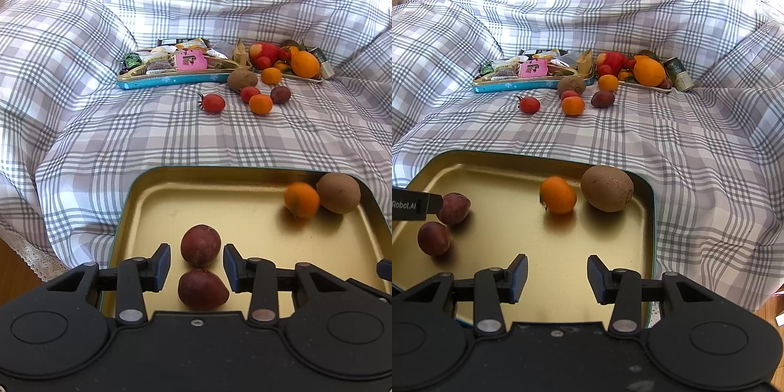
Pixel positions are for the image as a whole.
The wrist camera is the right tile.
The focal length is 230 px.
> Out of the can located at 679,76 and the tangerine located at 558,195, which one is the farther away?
The can is the more distant one.
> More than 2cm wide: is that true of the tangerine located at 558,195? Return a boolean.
true
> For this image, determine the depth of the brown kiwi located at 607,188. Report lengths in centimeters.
Depth: 23.8cm.
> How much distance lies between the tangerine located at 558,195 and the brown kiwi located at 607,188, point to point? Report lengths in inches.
Just about 2.0in.
